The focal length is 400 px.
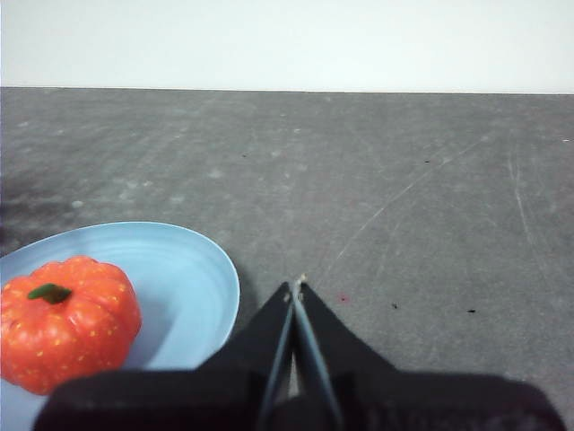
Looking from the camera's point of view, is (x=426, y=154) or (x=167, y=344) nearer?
(x=167, y=344)

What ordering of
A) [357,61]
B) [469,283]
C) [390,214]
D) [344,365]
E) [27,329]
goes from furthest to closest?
1. [357,61]
2. [390,214]
3. [469,283]
4. [27,329]
5. [344,365]

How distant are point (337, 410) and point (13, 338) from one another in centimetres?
20.6

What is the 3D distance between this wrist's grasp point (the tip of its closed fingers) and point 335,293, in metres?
0.177

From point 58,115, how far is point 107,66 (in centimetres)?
17.0

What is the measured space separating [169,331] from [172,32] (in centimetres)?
62.2

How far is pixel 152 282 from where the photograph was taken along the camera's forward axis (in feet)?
1.035

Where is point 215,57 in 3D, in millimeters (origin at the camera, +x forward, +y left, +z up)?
(741, 144, 286)

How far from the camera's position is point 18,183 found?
0.461 meters

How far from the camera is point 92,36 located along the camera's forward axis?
747 millimetres

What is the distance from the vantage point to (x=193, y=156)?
515 millimetres

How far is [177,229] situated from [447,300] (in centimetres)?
21.9

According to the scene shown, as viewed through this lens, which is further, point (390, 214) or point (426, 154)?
point (426, 154)

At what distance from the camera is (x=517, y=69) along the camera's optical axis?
686mm

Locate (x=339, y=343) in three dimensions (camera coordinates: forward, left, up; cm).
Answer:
(8.9, -1.0, -2.8)

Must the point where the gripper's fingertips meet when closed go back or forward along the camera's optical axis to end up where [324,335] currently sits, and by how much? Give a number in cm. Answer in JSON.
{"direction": "back", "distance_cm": 4.1}

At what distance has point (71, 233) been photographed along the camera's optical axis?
0.334 m

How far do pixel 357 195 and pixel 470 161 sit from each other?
0.529ft

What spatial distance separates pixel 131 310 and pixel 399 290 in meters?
0.188

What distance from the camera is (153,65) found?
763mm

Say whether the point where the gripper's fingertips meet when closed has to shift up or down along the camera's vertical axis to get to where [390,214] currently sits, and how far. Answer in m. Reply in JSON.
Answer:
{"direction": "up", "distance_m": 0.026}

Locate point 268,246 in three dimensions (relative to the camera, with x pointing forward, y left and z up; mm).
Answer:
(355, 23, -28)

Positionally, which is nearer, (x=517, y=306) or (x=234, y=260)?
(x=517, y=306)

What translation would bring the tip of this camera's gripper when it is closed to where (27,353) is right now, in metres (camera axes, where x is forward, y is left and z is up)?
(0.072, 0.135, -0.045)

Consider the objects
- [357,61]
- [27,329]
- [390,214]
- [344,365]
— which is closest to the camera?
[344,365]

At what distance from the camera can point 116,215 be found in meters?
0.402

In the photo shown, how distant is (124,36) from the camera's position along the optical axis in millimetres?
740
